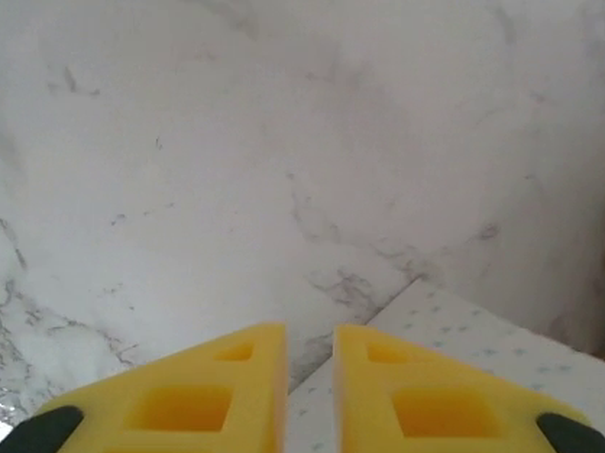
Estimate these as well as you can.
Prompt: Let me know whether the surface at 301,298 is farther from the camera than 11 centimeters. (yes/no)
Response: yes

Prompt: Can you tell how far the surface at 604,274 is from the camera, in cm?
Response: Its depth is about 33 centimeters.

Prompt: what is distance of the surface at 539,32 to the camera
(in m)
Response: It's about 0.27 meters away.

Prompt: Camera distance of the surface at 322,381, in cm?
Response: Roughly 23 centimeters.

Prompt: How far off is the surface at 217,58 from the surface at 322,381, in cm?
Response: Around 13 centimeters, point to point.

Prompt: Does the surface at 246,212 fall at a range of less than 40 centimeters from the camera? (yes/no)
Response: yes

